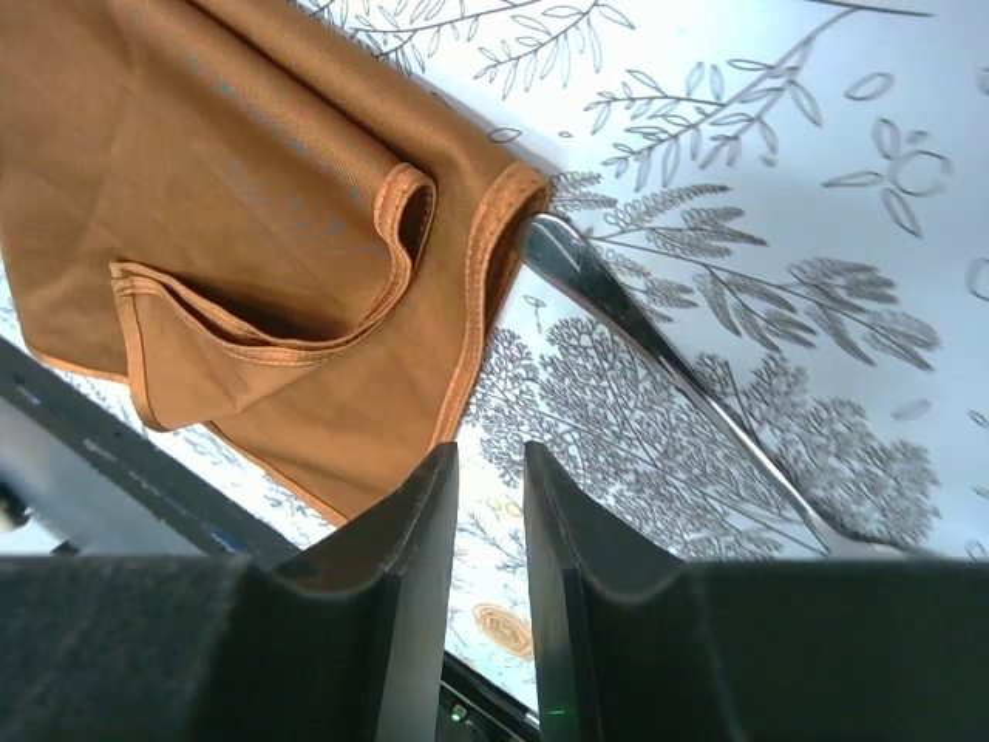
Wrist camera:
<question>To line up with the cloth at <255, 232>, should the gripper sidestep left or right?
[A] right
[B] left</question>
<answer>B</answer>
<question>Which way, left or right, should the cloth at <255, 232> be dragged across the image to reach the silver spoon at <558, 251>?
[A] right
[B] left</question>
<answer>A</answer>
<question>Would the gripper's fingertips pass the silver spoon at <558, 251> on a forward move of 1 inch?
[A] No
[B] Yes</question>
<answer>A</answer>
